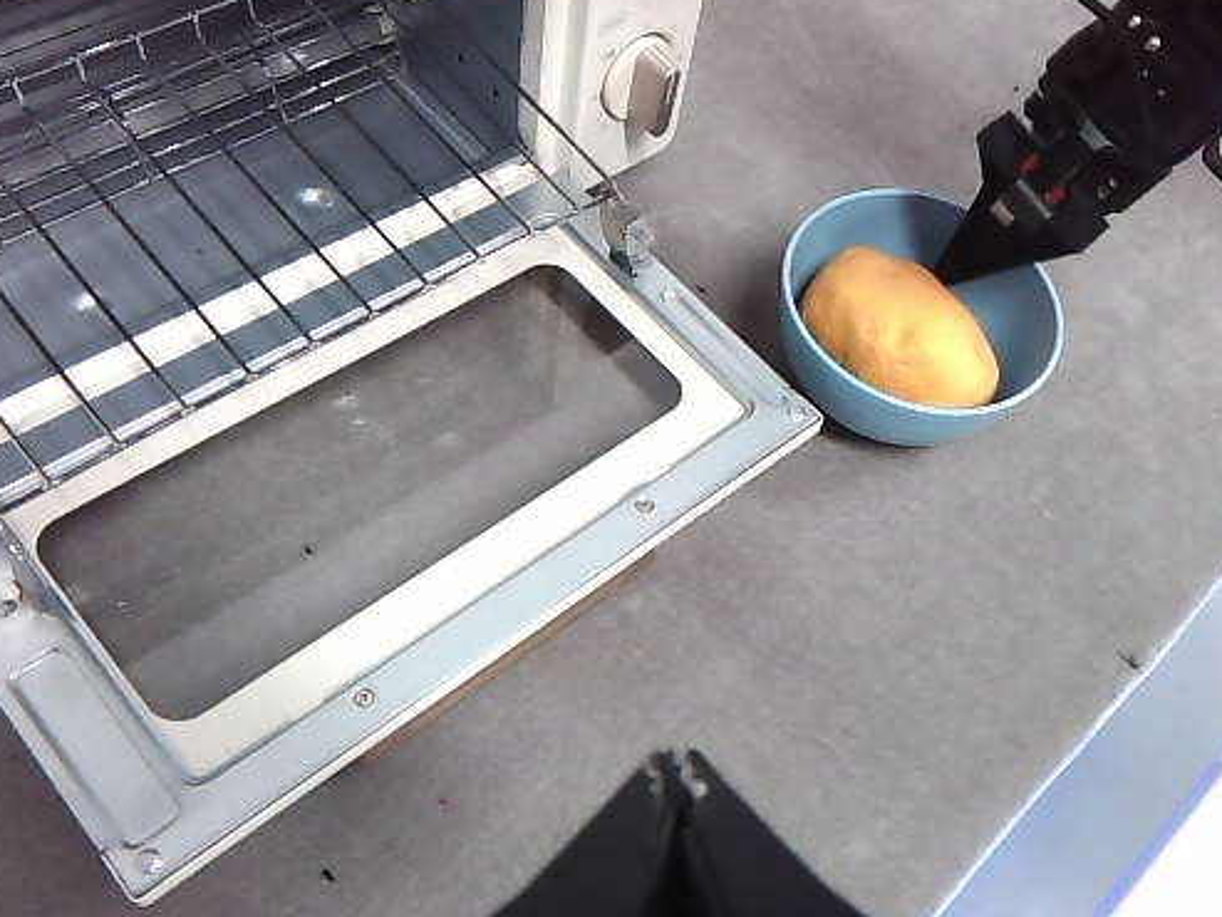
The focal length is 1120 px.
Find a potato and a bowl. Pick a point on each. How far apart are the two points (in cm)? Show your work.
Potato: at (903, 330), depth: about 45.5 cm
Bowl: at (1034, 365), depth: about 46.6 cm
Offset in the image plane: about 5.8 cm
Depth offset = 46.6 - 45.5 = 1.1 cm
Total distance = sqrt(offset in the image plane^2 + depth offset^2) = sqrt(5.8^2 + 1.1^2) = 5.9 cm
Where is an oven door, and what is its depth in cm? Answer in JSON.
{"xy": [363, 544], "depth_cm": 43.7}
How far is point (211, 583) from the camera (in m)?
0.42
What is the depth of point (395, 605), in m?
0.38
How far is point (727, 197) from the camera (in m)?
0.56
